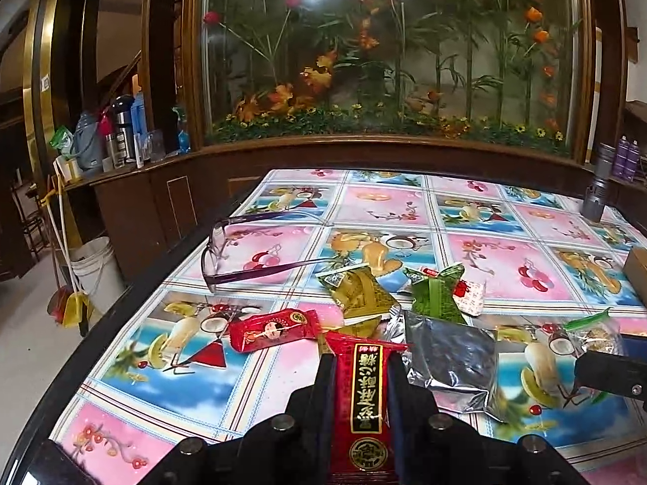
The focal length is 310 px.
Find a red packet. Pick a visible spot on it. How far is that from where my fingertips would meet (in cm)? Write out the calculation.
Where the fingertips would meet: pixel (361, 362), depth: about 13.1 cm
Red packet: pixel (264, 330), depth: about 21.0 cm
Ahead = object depth - fingertip depth = 21.0 - 13.1 = 7.9 cm
Right of the fingertips: about -6.9 cm
Down from the fingertips: about 0.0 cm
Distance = sqrt(ahead^2 + right^2 + down^2) = sqrt(7.9^2 + (-6.9)^2 + 0.0^2) = 10.5 cm
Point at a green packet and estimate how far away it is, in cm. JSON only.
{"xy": [433, 294], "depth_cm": 21.9}
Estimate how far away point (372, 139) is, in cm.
113.0
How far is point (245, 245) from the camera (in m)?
0.350
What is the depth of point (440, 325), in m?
0.204
